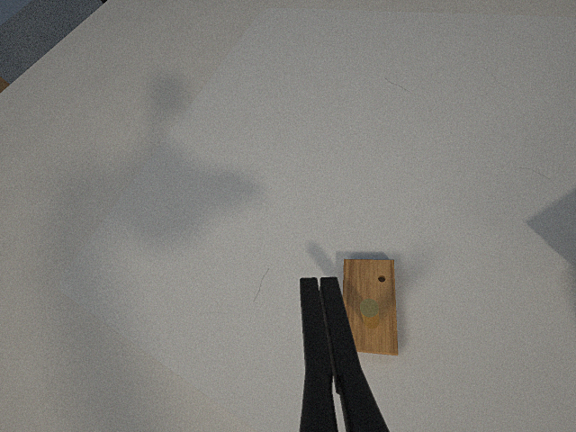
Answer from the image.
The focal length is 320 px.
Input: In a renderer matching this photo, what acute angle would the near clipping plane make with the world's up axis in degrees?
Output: 58 deg
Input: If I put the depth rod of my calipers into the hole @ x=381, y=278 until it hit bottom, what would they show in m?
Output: 0.004 m
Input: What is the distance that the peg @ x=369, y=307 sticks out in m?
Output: 0.041 m
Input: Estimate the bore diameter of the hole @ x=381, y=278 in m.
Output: 0.005 m
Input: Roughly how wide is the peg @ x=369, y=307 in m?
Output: 0.010 m
